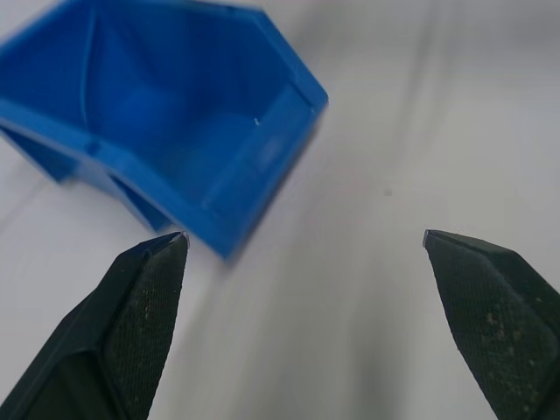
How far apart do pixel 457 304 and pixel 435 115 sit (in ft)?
0.713

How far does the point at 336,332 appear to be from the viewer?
0.178 m

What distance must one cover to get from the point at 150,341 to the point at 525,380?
7.3 centimetres

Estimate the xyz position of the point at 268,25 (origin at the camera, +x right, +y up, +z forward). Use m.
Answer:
(-0.007, 0.109, 0.200)

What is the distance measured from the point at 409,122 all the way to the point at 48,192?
0.949 feet

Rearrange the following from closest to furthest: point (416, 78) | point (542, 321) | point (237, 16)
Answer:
1. point (542, 321)
2. point (237, 16)
3. point (416, 78)

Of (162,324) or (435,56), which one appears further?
(435,56)

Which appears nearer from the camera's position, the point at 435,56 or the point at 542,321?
the point at 542,321

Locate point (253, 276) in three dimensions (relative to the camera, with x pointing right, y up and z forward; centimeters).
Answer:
(-1.6, -4.0, 21.1)

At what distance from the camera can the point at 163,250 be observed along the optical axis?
0.084 metres

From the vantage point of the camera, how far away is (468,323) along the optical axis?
3.15 inches

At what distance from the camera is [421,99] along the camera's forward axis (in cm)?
27.4

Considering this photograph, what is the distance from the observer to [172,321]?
88mm

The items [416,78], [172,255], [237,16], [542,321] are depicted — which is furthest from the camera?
[416,78]

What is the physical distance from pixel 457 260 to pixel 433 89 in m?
0.237

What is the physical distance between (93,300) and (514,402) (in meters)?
0.082

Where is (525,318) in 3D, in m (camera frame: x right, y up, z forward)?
(0.045, -0.020, 0.063)

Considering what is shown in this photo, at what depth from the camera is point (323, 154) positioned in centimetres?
25.7

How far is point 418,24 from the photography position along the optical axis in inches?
12.79

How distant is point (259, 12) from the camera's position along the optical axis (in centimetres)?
19.7

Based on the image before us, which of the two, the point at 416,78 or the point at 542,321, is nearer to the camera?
the point at 542,321

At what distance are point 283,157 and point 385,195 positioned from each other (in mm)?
74

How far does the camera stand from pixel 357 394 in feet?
0.520
